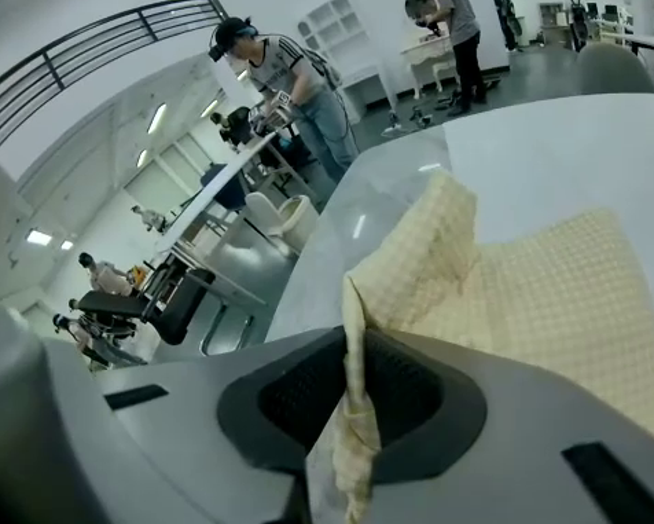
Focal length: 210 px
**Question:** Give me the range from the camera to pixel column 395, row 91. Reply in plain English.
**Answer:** The distance from the camera to pixel column 395, row 91 comes out to 2.51 m.

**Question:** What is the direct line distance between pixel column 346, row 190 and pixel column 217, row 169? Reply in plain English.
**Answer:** Measured in 3D, the distance from pixel column 346, row 190 to pixel column 217, row 169 is 1.94 m.

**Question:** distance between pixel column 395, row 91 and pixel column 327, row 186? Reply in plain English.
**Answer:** The actual distance between pixel column 395, row 91 and pixel column 327, row 186 is close to 2.22 m.

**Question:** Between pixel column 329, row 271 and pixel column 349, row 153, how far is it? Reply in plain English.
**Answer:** As the crow flies, pixel column 349, row 153 to pixel column 329, row 271 is 1.26 m.

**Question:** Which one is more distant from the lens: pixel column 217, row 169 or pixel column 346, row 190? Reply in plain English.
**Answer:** In this photo, of pixel column 217, row 169 and pixel column 346, row 190, the more distant one is pixel column 217, row 169.

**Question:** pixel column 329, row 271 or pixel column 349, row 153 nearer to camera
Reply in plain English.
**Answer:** Of pixel column 329, row 271 and pixel column 349, row 153, nearest the camera position is pixel column 329, row 271.

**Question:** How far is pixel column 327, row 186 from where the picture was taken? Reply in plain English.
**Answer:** Measured from the camera, pixel column 327, row 186 is 2.07 m away.

